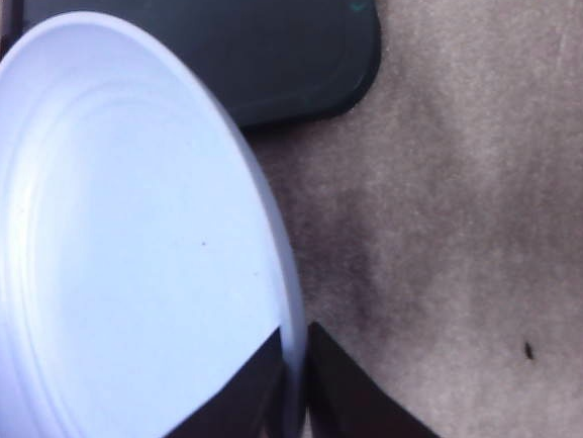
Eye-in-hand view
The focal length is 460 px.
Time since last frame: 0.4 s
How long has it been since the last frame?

It has been 0.4 seconds.

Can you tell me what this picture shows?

A close view of a white plate tilted up on its side above a brownish-grey surface, with a dark round-cornered object behind it and dark gripper tips at the bottom edge.

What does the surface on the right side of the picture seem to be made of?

It looks like a fabric or carpet-like material.

Which object, the surface at (204, 295) or the surface at (98, 262), has more distance to the camera?

the surface at (98, 262)

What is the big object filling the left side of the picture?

It is a white plate.

